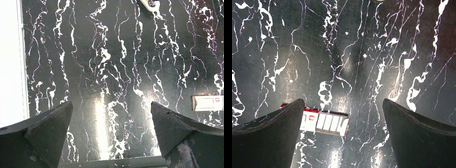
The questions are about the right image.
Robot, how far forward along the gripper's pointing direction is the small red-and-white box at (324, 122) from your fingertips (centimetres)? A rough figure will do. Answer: Roughly 3 centimetres
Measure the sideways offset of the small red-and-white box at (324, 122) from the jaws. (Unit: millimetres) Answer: Left by 36 millimetres
